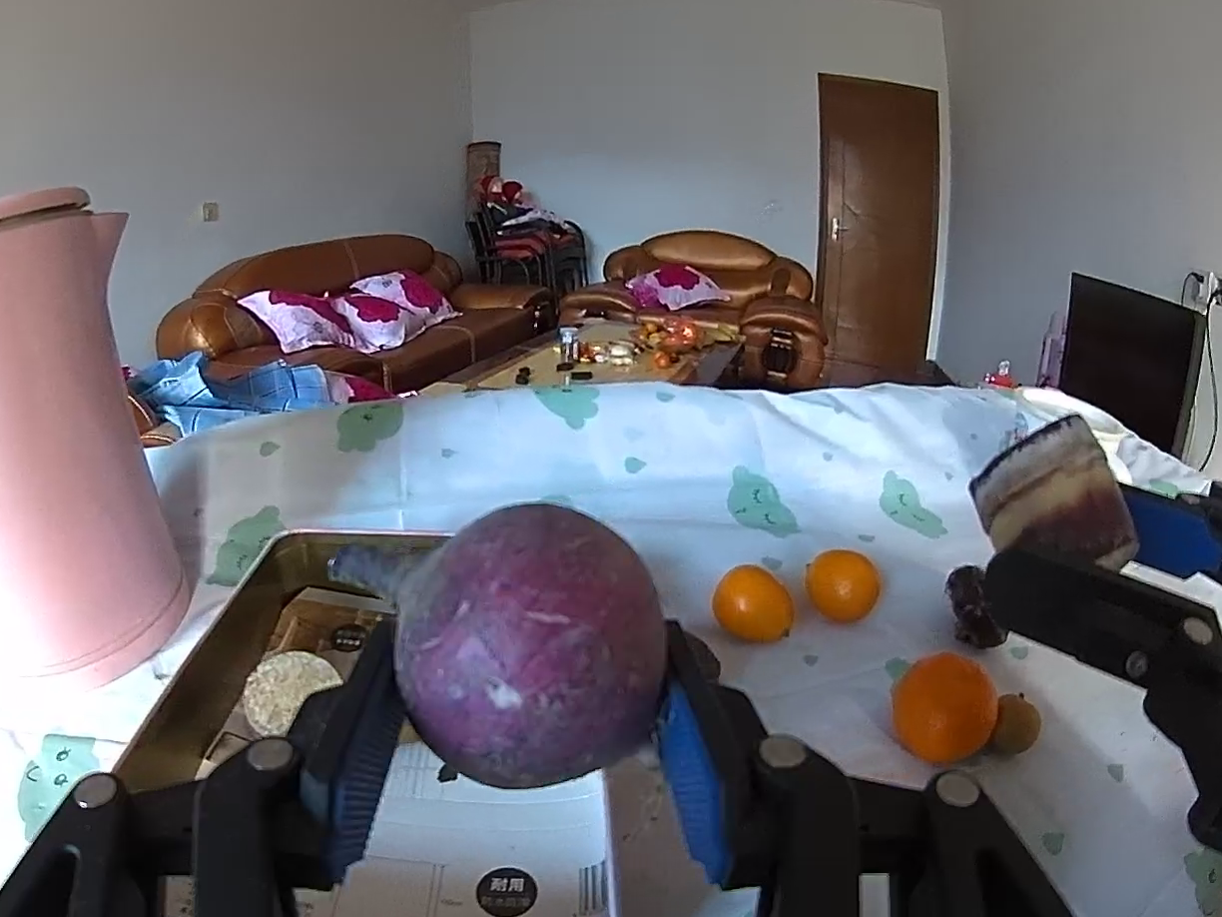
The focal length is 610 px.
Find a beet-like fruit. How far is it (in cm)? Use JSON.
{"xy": [529, 638], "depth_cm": 8.3}
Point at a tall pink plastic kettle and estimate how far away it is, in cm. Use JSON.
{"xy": [7, 471], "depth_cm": 19.2}
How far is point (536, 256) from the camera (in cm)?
388.4
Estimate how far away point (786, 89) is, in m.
3.290
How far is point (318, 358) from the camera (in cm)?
207.5
